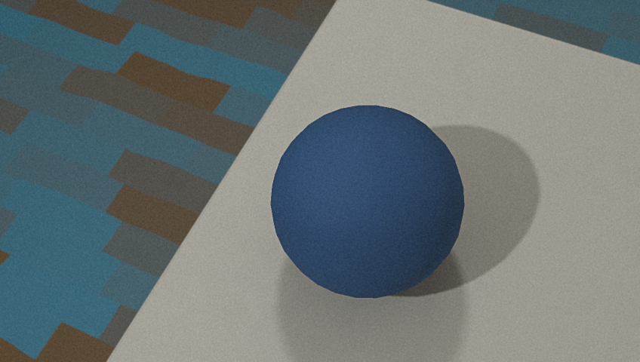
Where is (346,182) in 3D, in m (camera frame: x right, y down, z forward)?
(0.008, 0.000, 0.256)

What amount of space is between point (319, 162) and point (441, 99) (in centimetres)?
10.7

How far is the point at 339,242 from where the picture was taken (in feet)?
0.847

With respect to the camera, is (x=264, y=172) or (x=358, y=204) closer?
(x=358, y=204)

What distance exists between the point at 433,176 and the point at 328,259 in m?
0.042

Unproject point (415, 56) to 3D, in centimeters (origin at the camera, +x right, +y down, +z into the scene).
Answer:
(4.2, -5.5, 36.4)

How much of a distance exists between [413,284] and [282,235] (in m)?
0.047

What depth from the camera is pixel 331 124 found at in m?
0.270

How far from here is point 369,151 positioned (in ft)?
0.847

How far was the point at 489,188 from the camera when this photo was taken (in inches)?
12.83

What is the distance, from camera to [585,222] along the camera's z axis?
0.315m

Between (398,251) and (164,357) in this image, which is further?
(164,357)

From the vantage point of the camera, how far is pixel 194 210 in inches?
50.13

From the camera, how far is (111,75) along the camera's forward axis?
1.428 metres

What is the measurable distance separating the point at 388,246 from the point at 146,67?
1.238 metres

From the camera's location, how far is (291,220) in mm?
267

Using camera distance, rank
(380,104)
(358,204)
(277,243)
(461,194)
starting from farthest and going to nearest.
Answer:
(380,104) > (277,243) > (461,194) > (358,204)
